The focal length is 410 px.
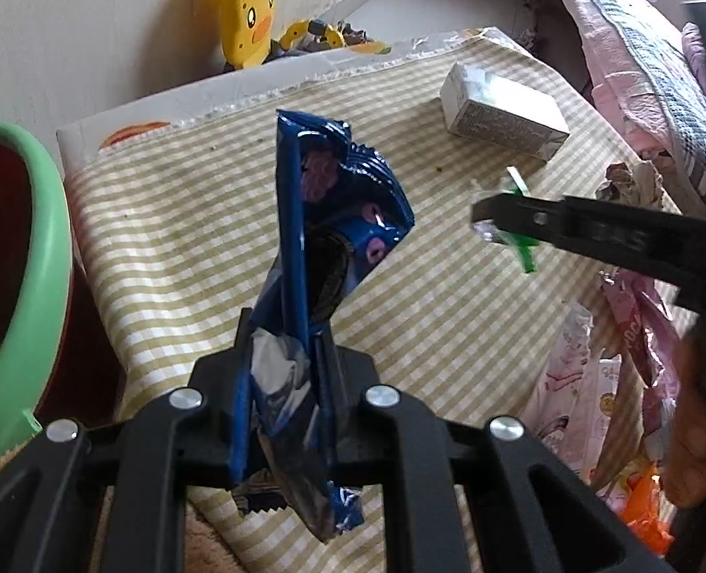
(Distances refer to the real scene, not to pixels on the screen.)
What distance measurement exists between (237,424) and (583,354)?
20.7 cm

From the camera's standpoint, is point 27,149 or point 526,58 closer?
point 27,149

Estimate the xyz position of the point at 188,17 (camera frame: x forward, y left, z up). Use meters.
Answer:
(0.522, 0.260, 0.439)

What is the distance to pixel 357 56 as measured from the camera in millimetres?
329

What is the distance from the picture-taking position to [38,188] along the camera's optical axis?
150 mm

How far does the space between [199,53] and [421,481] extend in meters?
0.77

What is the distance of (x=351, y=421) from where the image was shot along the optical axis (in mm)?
79

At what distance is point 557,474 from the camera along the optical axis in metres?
0.06

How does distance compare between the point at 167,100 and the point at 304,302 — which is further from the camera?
the point at 167,100

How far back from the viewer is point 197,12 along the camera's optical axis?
0.53m

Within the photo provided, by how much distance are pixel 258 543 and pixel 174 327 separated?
4.15 inches

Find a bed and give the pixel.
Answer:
(640, 22)

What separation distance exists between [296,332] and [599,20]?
1.16 meters

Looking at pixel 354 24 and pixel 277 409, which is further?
pixel 354 24

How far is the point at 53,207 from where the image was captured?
15.3cm

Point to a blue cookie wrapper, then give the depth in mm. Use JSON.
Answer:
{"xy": [322, 227], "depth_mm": 109}

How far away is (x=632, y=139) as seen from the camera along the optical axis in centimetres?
47.0

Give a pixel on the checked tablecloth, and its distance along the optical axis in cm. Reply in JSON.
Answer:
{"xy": [183, 227], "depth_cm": 21.2}

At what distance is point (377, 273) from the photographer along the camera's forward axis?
0.23m

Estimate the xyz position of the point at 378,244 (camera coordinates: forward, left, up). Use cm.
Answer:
(11.7, -0.7, 1.2)
